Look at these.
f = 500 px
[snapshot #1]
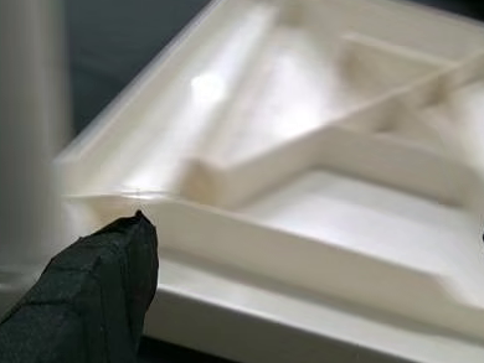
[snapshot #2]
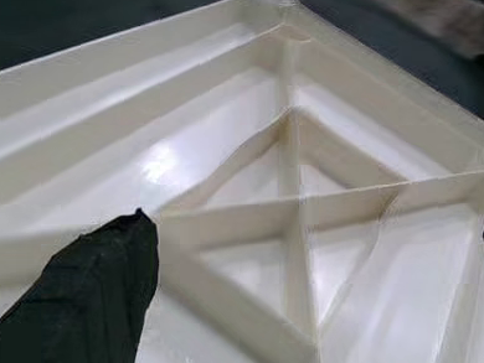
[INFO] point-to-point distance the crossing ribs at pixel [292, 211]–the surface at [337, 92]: 163 mm.
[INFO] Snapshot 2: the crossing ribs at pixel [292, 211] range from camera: 228 mm.
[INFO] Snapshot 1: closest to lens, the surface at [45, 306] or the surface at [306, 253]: The surface at [45, 306].
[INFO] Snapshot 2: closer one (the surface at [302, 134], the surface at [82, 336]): The surface at [82, 336].
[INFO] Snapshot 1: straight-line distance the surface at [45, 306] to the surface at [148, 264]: 32 mm.
